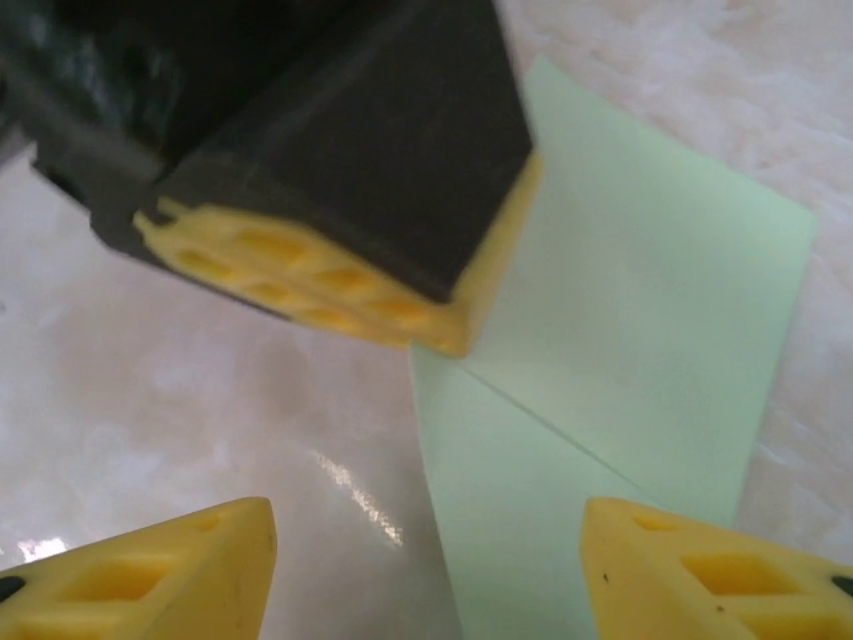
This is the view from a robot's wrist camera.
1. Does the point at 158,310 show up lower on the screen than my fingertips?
No
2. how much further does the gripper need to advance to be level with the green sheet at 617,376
2.3 inches
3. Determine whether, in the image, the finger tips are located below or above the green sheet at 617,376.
Below
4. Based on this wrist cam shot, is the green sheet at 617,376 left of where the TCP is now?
No
